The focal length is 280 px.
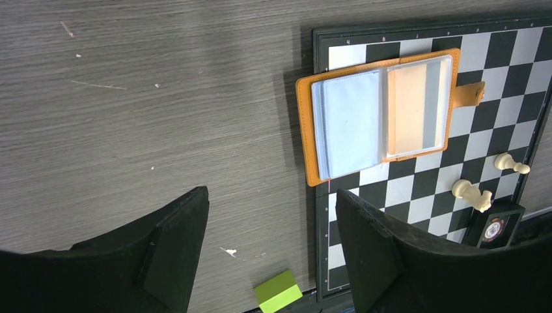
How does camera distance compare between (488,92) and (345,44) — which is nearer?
(345,44)

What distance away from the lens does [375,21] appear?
26.2 cm

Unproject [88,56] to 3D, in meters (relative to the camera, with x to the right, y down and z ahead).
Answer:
(-0.140, -0.075, 0.208)

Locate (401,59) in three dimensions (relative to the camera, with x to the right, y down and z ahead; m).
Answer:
(0.113, -0.087, 0.251)

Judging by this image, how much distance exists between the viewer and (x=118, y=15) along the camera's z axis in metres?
0.204

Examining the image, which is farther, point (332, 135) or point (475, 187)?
point (475, 187)

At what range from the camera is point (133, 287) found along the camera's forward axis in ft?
0.234

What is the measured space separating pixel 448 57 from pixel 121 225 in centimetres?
33.7

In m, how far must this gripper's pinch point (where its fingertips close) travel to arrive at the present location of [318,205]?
0.157

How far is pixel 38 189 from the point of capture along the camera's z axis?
9.11 inches

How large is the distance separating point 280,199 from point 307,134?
8.7 centimetres

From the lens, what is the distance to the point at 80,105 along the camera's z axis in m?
0.218

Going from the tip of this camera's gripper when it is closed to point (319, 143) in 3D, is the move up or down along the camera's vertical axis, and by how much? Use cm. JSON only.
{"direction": "up", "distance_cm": 3.1}

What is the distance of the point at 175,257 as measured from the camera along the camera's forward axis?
100 millimetres

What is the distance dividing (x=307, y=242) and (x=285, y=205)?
6.5 centimetres

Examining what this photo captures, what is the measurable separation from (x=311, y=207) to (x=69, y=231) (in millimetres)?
238

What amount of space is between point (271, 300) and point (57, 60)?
1.012 ft

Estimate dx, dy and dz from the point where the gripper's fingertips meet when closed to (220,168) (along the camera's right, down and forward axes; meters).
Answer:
(-0.050, -0.007, 0.122)

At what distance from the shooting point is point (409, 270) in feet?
0.226

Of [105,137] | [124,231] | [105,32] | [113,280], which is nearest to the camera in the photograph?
[113,280]

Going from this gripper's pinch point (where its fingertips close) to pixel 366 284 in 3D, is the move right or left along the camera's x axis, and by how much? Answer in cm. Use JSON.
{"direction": "right", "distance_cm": 3.6}

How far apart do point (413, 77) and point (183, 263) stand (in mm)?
244

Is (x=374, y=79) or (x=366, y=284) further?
(x=374, y=79)

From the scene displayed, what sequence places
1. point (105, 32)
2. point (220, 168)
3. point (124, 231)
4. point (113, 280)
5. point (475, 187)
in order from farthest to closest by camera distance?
point (475, 187)
point (220, 168)
point (105, 32)
point (124, 231)
point (113, 280)

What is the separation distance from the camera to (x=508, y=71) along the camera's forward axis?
0.303 m

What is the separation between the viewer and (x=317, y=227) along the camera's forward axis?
30.8 centimetres

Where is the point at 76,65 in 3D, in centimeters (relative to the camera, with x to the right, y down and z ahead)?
(-14.9, -6.8, 20.8)
